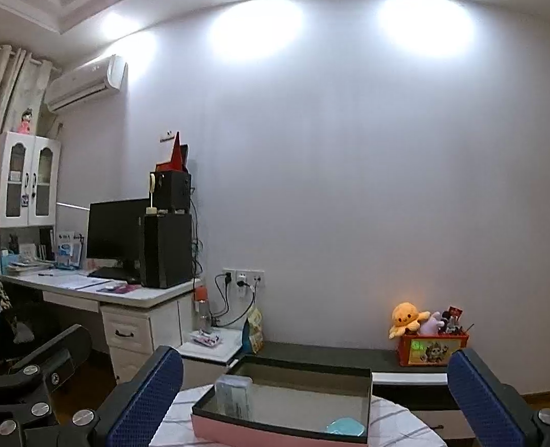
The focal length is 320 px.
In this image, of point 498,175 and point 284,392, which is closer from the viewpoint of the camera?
point 284,392

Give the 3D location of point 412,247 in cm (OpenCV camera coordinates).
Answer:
(67.3, 11.0, 145.4)

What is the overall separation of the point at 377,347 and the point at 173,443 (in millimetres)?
1329

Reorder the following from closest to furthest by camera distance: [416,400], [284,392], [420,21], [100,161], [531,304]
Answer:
[284,392]
[416,400]
[531,304]
[420,21]
[100,161]

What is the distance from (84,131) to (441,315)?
268.5 centimetres

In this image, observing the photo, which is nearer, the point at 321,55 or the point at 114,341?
the point at 114,341

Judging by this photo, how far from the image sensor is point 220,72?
1.760m

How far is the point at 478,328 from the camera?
134.2 cm

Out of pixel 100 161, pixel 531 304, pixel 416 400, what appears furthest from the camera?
pixel 100 161

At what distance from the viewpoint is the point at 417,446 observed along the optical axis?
14.09 inches

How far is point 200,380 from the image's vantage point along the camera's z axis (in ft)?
4.315

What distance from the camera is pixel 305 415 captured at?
0.480 meters

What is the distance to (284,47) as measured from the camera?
5.467 feet

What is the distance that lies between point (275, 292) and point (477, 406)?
1.584 meters

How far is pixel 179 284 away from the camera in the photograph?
155.4 centimetres

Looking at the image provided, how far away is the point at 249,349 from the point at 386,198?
1004 millimetres

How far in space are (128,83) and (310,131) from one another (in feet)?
4.591

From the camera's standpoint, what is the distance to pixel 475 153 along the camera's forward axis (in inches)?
54.48

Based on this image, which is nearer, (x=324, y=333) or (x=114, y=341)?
(x=114, y=341)

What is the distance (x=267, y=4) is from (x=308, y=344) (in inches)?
82.05

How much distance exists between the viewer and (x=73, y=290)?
1344 mm

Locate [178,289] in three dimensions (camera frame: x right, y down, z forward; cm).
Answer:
(-47.5, 30.7, 146.9)

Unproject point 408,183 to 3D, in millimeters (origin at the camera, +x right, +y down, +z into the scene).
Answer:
(653, -209, 1470)
